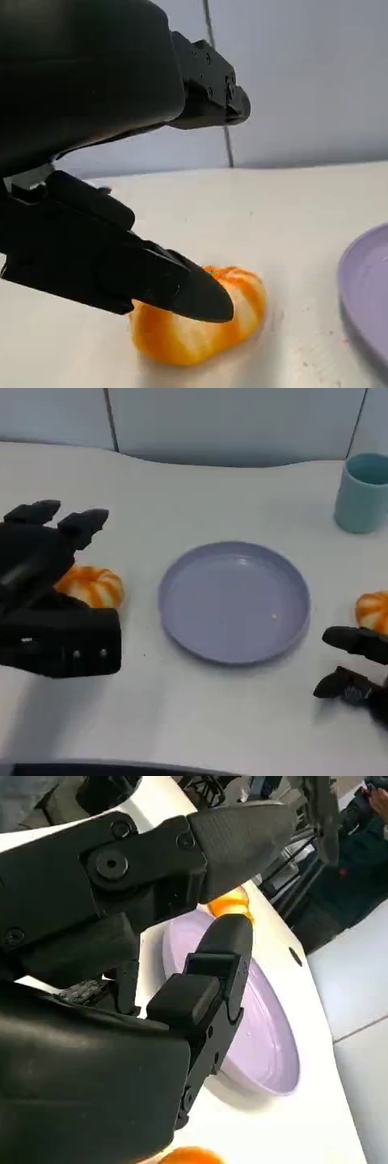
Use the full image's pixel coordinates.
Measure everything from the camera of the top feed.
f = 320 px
Can you tell how far the spot at <311, 330> is from the camera? Give it in inches. Just the number. 9.5
Quick one: depth of the spot at <229, 329>? Give it in inches. Just the number. 8.9
What's the straight distance from the spot at <199, 22> over to the spot at <211, 144>? Give it in inches. Just the number. 7.5
I'd like to know how much farther the spot at <211, 144> is than the spot at <257, 326> from where the camera is. Give it in inches. Just the number. 12.3
